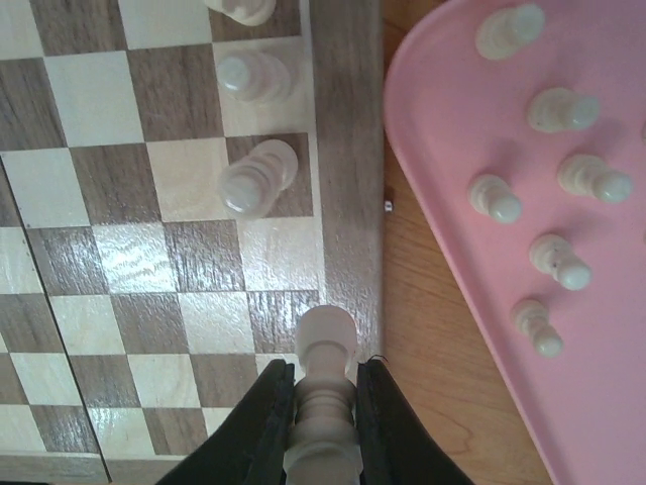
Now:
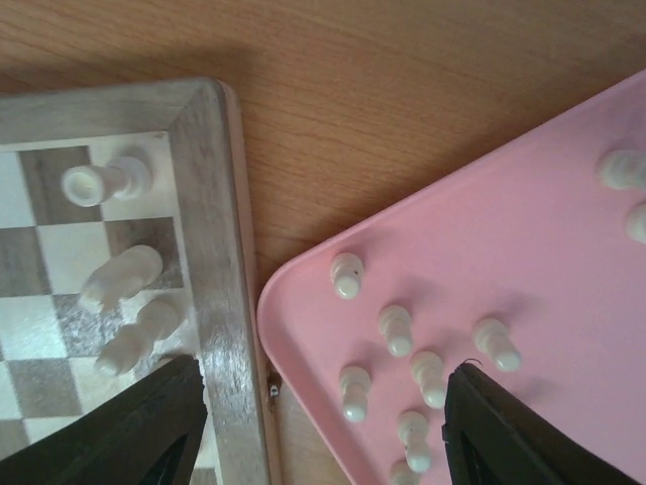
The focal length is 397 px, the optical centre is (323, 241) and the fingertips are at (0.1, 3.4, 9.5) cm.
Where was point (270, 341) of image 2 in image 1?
[396, 129]
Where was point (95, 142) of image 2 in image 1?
out of view
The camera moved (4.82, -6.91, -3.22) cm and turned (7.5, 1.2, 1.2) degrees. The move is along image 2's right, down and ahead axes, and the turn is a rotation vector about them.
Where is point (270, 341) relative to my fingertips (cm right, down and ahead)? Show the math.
In image 1: (396, 129)
Lens distortion: small
Without the rotation = (396, 129) rotated by (-7.5, -1.2, -1.2) degrees = (384, 182)
Parallax in y = 182 - 341 = -159 px
Pixels from centre = 182 - 241 = -59 px
Depth = (focal length · move down - pixels from centre · move ahead) / parallax = (397 · (-6.91) - (-59) · (-3.22)) / (-159) = (-2743.27 - 189.98) / (-159) = -2933.25 / (-159) = 18.4 cm
Right of the camera = (x - centre x) · depth / focal length = (270 - 323) · 18.4 / 397 = -2.5 cm
Down from the camera = (y - centre y) · depth / focal length = (341 - 241) · 18.4 / 397 = 4.6 cm
Offset = (right, down, depth) - fingertips = (-2.5, 4.6, 18.4) - (0.1, 3.4, 9.5) = (-2.6, 1.2, 8.9) cm
Would closing now pinch that exact spot? no
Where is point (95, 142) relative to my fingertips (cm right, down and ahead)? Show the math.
In image 1: out of view, so can't triangulate
Estimated depth ≈ 15.4 cm
Right of the camera ≈ -9.0 cm
Down from the camera ≈ -3.9 cm
Offset = (right, down, depth) - fingertips = (-9.0, -3.9, 15.4) - (0.1, 3.4, 9.5) = (-9.1, -7.3, 5.9) cm
Would closing now pinch that exact spot? no
